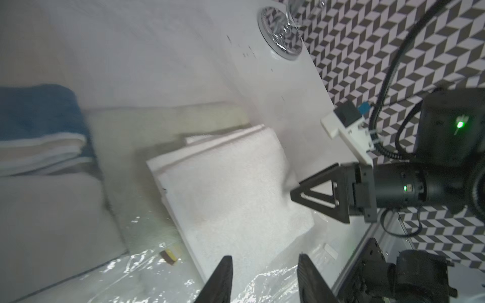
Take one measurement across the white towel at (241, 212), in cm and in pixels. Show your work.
Real size: about 15.7 cm
Opposite edges: (210, 148), (266, 265)
Size in pixels = sqrt((266 - 210)^2 + (265 - 148)^2) = 130 px
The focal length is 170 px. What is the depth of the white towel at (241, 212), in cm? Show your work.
Depth = focal length * real size / size in pixels = 170 * 15.7 / 130 = 20.5 cm
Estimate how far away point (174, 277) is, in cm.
20.7
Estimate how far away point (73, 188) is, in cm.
18.2
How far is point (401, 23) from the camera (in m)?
0.416
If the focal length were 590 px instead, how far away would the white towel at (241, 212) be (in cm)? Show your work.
Depth = focal length * real size / size in pixels = 590 * 15.7 / 130 = 71.3 cm
